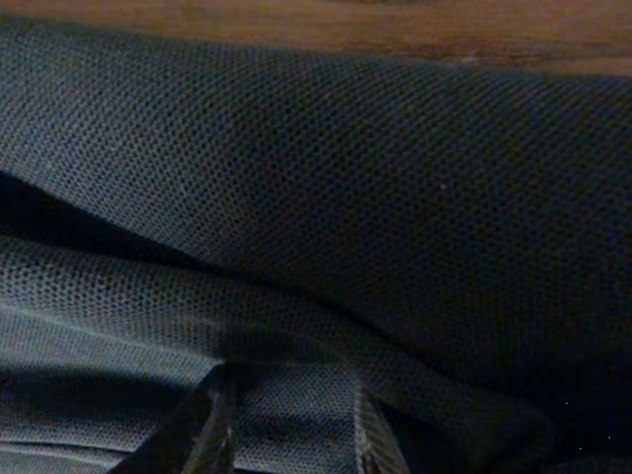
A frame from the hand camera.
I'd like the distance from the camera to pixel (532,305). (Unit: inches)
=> 2.8 in, roughly.
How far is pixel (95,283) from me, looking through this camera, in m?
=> Approximately 0.078 m.
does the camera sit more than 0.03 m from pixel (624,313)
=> Yep.
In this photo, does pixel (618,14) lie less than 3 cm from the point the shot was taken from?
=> Nope.
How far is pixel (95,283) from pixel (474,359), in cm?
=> That's roughly 6.8 cm.
